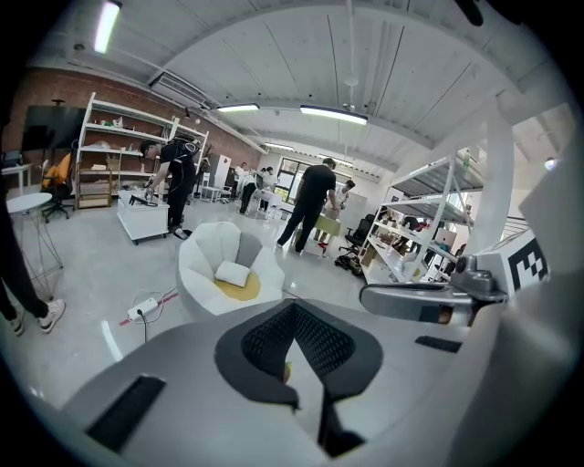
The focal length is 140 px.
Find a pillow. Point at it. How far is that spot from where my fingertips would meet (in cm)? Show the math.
Where the fingertips would meet: at (301, 296), depth ≈ 11.0 cm
Pillow: at (232, 273), depth ≈ 95.1 cm
Forward = object depth - fingertip depth = 95.1 - 11.0 = 84.1 cm
Right of the fingertips ≈ -45.4 cm
Down from the fingertips ≈ 24.2 cm
Total distance = √(forward² + right² + down²) = √(84.1² + (-45.4)² + 24.2²) = 98.6 cm
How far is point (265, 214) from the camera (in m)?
4.473
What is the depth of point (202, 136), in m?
2.924
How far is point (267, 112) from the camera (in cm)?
294.9
